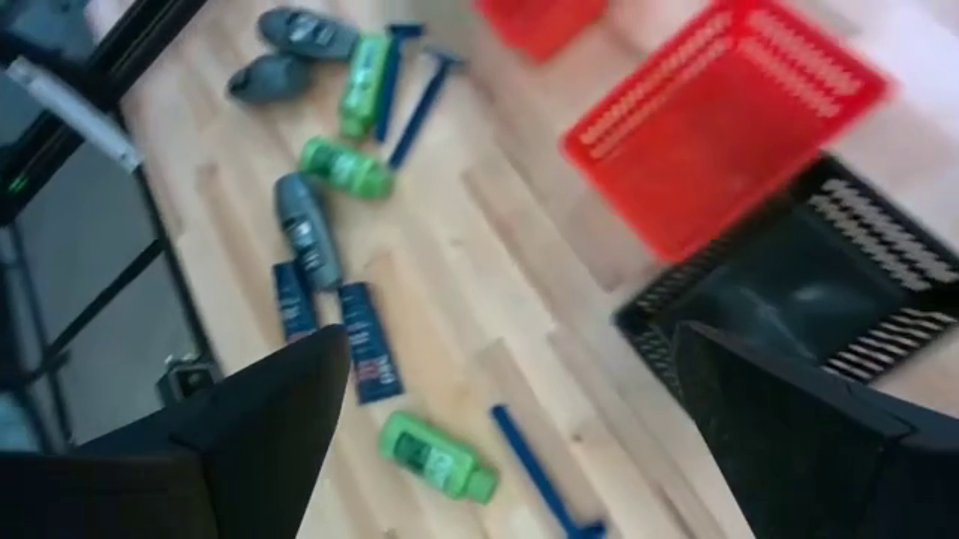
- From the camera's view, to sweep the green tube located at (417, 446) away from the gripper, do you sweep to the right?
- No.
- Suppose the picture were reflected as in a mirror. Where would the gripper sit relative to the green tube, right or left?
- Left.
